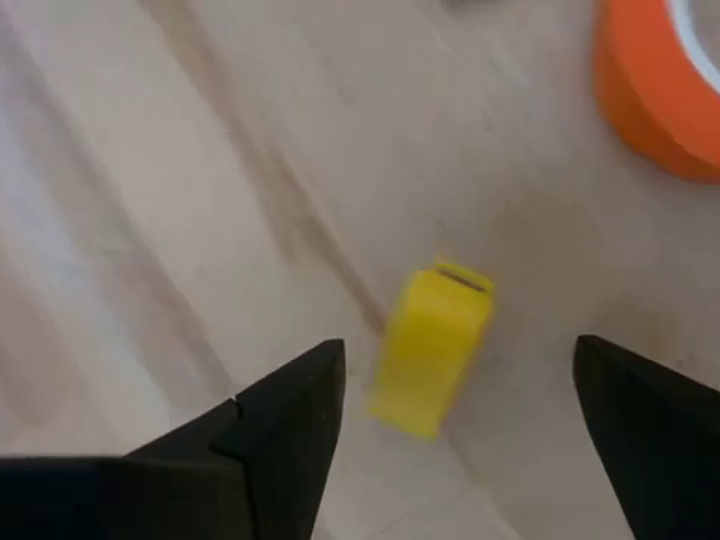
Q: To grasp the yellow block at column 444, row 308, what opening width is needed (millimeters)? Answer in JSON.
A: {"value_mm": 18}
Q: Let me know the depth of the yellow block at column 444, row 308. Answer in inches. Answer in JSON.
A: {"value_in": 3.8}
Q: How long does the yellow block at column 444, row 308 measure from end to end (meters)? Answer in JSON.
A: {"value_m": 0.040}
